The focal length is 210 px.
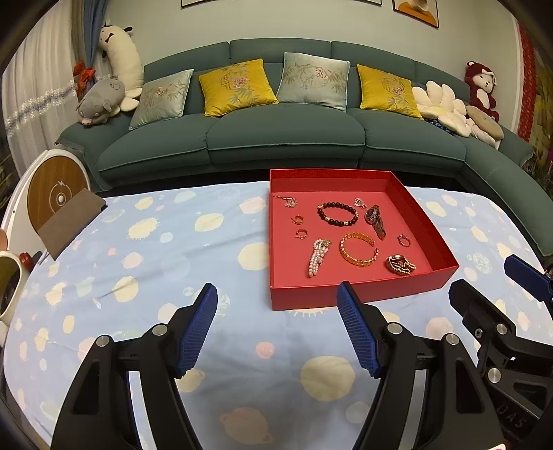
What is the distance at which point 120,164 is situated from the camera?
842mm

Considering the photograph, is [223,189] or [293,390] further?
[223,189]

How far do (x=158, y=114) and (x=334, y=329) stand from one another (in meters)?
1.383

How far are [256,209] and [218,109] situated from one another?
3.120 feet

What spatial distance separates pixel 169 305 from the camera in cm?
23.2

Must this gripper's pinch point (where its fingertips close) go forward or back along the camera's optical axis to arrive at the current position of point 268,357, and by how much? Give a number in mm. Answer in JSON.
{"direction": "forward", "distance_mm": 59}

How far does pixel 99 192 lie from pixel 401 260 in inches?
60.02

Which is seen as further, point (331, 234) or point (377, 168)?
point (377, 168)

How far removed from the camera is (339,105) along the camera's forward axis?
1.046m

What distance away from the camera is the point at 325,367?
0.179 metres

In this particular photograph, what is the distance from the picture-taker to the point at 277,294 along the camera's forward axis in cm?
20.3

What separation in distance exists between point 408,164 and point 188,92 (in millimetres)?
1362

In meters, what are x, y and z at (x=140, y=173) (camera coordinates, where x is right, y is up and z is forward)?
(-0.690, 0.299, 0.891)

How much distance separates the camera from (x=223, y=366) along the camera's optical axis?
18.2 cm

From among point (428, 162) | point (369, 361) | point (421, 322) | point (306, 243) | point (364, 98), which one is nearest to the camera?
point (369, 361)

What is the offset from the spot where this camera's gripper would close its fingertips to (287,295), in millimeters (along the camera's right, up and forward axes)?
(10, -27, 74)

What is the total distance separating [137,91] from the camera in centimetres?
103.9

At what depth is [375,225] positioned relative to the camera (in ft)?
1.052

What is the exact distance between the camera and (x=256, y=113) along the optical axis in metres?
0.924

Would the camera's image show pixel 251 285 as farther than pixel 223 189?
No

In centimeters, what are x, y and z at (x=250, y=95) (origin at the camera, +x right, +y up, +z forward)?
(-15.2, 75.8, 100.9)

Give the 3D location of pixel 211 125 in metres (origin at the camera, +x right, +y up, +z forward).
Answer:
(-0.313, 0.503, 0.887)

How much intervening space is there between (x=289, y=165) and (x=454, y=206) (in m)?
0.711

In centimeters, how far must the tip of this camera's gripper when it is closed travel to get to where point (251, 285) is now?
13.2

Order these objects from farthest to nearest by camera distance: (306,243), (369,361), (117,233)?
(117,233), (306,243), (369,361)

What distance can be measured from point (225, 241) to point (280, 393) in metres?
0.217

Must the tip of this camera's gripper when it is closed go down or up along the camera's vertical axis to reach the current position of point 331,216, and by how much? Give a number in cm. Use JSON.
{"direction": "up", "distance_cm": 6.2}
